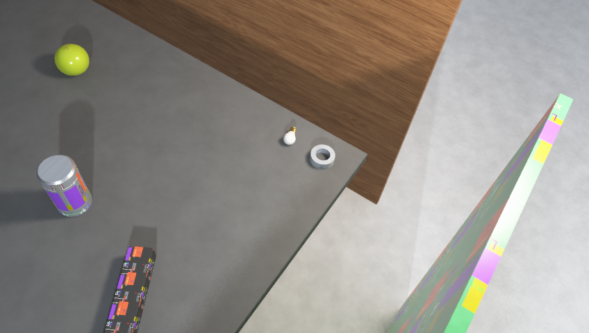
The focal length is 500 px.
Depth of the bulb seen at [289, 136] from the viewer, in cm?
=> about 108.2 cm
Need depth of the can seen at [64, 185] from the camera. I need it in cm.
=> about 87.9 cm
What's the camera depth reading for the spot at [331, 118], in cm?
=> about 158.6 cm
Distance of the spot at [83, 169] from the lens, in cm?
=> about 102.8 cm
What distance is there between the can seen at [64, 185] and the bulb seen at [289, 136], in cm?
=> about 45.8 cm
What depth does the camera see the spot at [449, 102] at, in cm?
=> about 208.4 cm
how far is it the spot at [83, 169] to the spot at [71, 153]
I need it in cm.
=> about 5.1 cm
